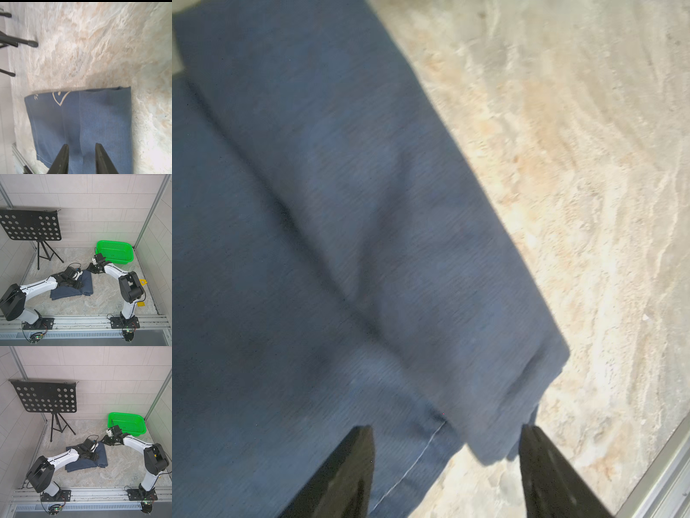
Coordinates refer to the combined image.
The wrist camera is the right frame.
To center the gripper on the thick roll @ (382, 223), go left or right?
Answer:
left
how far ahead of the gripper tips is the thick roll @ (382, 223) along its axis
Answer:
around 6.2 centimeters
